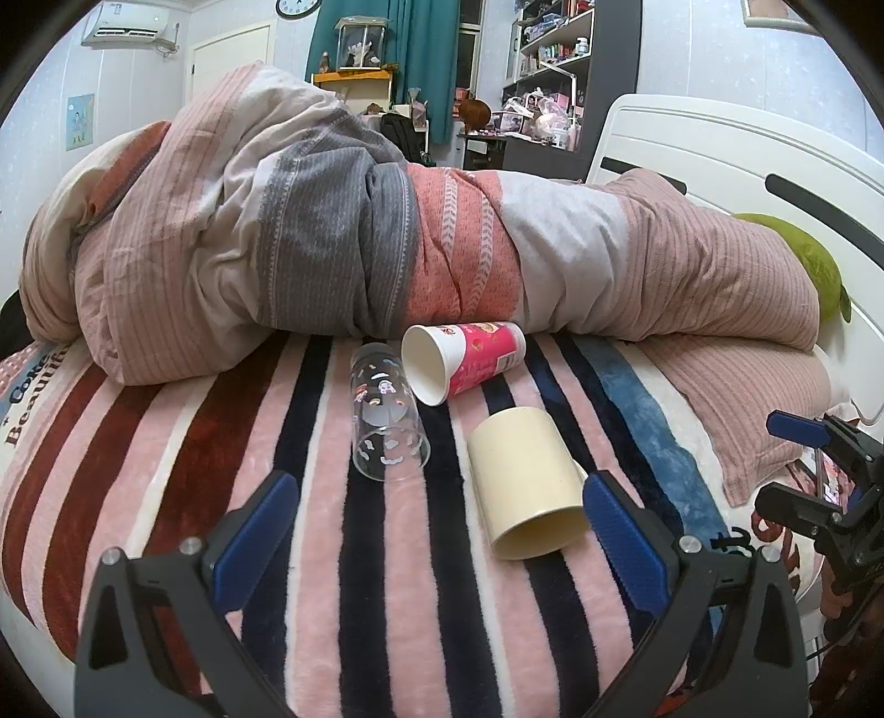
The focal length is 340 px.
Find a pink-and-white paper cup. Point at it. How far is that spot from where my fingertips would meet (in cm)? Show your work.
Where the fingertips would meet: at (440, 461), depth ≈ 13.1 cm
Pink-and-white paper cup: at (446, 360), depth ≈ 30.5 cm
Ahead = object depth - fingertip depth = 30.5 - 13.1 = 17.4 cm
Right of the fingertips ≈ 0.5 cm
Down from the fingertips ≈ -4.6 cm
Straight-line distance = √(ahead² + right² + down²) = √(17.4² + 0.5² + (-4.6)²) = 18.0 cm
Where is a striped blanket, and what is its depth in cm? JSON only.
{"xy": [385, 607], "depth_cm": 18.8}
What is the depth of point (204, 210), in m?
0.234
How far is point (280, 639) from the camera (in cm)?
15.4
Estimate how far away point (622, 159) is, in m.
0.999
